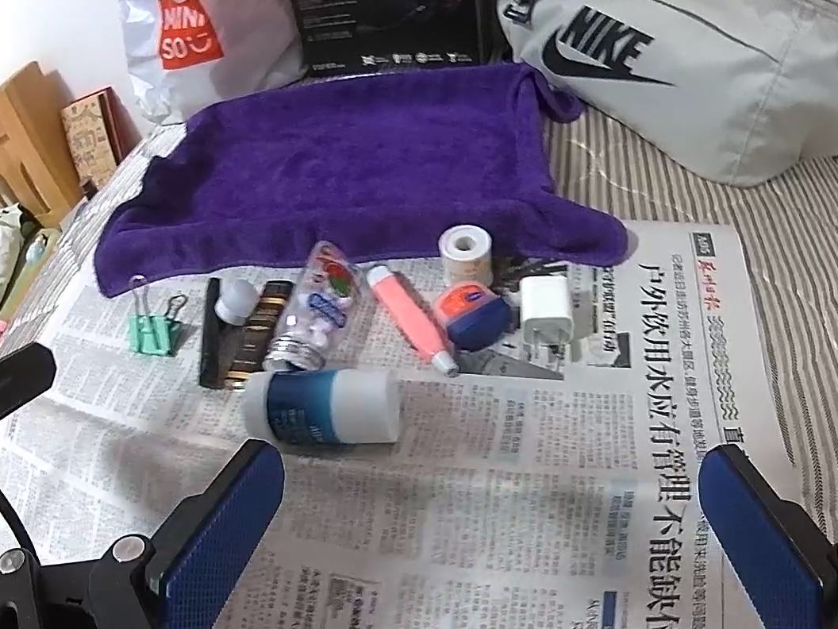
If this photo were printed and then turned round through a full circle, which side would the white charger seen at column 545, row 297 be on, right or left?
right
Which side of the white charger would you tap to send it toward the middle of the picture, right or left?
right
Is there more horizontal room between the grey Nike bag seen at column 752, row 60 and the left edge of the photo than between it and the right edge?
yes
